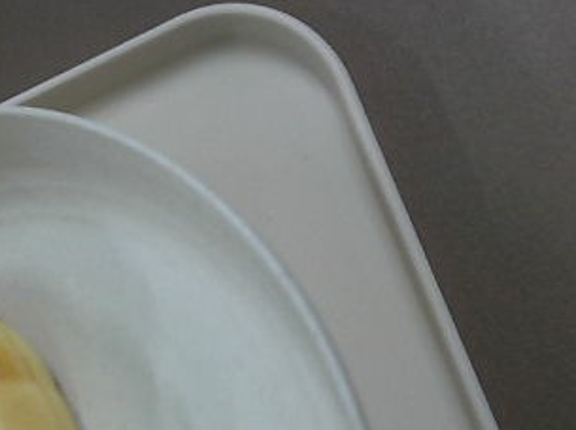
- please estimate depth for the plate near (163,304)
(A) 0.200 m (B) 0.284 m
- A
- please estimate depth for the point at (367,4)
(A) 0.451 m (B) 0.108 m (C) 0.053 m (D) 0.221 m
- D
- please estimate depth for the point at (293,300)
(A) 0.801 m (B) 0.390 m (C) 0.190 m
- C
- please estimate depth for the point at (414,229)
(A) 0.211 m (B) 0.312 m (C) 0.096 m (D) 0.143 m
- A
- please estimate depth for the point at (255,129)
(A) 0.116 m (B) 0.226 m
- B
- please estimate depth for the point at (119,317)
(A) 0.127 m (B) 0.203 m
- B
